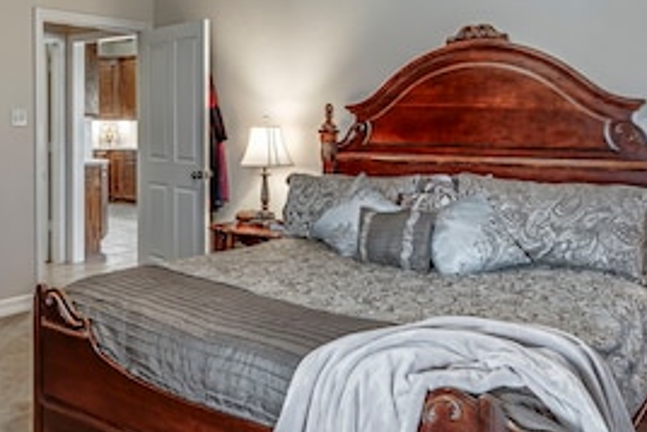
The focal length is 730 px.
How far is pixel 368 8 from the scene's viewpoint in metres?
4.49

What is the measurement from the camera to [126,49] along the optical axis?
9911 mm

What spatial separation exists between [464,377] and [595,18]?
2553 millimetres

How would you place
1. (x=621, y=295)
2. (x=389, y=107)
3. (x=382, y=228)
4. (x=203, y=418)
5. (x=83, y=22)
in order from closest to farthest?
1. (x=203, y=418)
2. (x=621, y=295)
3. (x=382, y=228)
4. (x=389, y=107)
5. (x=83, y=22)

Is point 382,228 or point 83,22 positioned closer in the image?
point 382,228

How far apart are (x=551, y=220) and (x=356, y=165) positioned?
146cm

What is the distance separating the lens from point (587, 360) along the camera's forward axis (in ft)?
6.64

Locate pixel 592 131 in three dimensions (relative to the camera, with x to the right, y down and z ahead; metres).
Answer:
(1.34, -0.44, 3.68)

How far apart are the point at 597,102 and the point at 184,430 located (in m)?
2.54

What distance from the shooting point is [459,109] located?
160 inches

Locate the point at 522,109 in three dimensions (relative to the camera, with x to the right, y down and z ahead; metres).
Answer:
(1.05, -0.58, 3.86)

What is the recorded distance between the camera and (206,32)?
4780mm

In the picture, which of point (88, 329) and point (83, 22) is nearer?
point (88, 329)

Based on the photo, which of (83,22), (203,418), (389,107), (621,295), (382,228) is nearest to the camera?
(203,418)

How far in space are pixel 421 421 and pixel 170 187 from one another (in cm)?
372

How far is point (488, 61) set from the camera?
3.96 m

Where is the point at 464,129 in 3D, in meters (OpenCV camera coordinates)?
(0.78, -0.50, 4.04)

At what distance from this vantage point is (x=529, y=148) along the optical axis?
3848mm

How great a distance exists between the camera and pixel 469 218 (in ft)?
10.8

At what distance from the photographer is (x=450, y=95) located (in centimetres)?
409

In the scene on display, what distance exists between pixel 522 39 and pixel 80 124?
422 centimetres

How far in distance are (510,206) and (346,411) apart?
1814mm
